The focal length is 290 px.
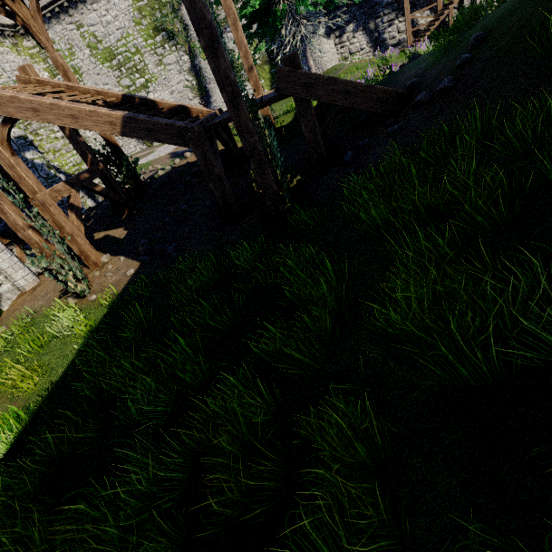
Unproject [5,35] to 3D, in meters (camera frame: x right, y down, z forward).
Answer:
(-24.00, -21.37, 25.56)

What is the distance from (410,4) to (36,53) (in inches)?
1335

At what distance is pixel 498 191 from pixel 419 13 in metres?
29.7

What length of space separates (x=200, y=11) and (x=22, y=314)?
9353 mm

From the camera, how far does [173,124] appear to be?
22.9 ft

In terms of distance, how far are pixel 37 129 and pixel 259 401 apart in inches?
795

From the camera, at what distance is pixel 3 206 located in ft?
22.3

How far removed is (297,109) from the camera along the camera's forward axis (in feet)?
22.2

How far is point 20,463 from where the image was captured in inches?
161

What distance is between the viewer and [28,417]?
458 cm

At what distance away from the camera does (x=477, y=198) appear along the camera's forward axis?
10.3 ft

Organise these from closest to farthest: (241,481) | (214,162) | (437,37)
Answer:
(241,481) < (214,162) < (437,37)

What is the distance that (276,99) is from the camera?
6.81m

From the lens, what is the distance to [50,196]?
27.5 ft

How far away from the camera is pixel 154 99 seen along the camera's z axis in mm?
9359

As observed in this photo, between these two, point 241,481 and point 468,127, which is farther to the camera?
point 468,127

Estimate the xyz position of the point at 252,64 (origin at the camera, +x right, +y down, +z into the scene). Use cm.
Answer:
(-80, -720, 976)

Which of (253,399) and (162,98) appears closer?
(253,399)

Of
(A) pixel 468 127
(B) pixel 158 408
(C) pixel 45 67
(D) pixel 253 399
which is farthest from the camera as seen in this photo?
(C) pixel 45 67

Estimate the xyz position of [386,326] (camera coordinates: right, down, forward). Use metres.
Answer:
(1.19, 0.54, 3.11)

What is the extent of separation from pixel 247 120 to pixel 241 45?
5983mm

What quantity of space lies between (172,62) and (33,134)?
1824cm

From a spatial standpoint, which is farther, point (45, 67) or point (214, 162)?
point (45, 67)
